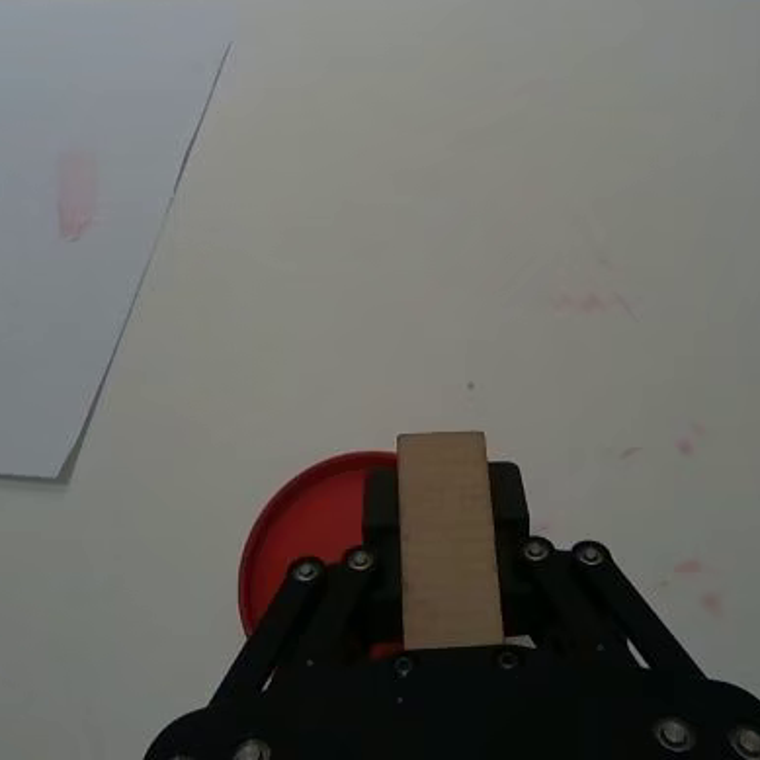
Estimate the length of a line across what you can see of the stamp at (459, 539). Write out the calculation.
Physical span ≈ 1.7 cm
Edges: (401, 541), (495, 538)
Span in pixels = sqrt((495 - 401)^2 + (541 - 538)^2) = 94 px
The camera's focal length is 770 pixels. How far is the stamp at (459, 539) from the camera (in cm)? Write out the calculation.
Distance = focal length * physical span / span in pixels = 770 * 1.7 / 94 = 13.9 cm
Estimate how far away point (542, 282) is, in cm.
25.4
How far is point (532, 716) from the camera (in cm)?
9.9
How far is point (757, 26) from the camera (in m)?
0.312
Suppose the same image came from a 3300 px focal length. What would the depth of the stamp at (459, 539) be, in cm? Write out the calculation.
Distance = focal length * physical span / span in pixels = 3300 * 1.7 / 94 = 59.7 cm
